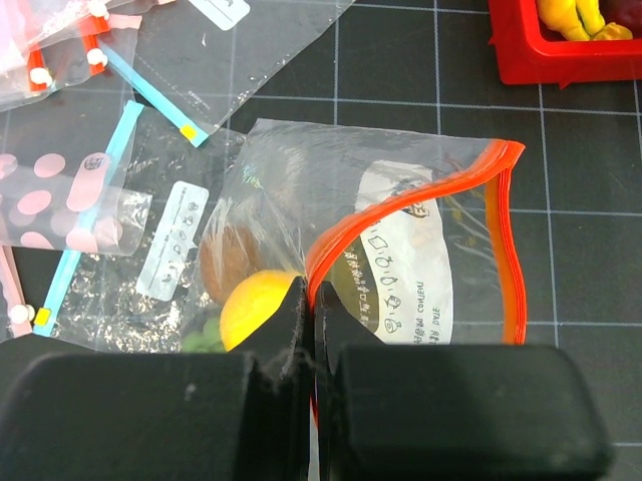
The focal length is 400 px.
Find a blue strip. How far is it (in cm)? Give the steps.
Location: (145, 89)
Edge pixels: (100, 44), (203, 142)
Span in the image = sqrt((203 - 100)^2 + (142 - 44)^2) = 142 px
Actual span ≈ 14.0 cm
Distance = focal length * actual span / span in the image = 400 * 14.0 / 142 = 39.4 cm
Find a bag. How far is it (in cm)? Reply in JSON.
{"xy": [110, 303], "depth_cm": 34.6}
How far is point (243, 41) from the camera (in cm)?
39.1
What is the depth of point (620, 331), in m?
0.371
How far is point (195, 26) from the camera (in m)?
0.390
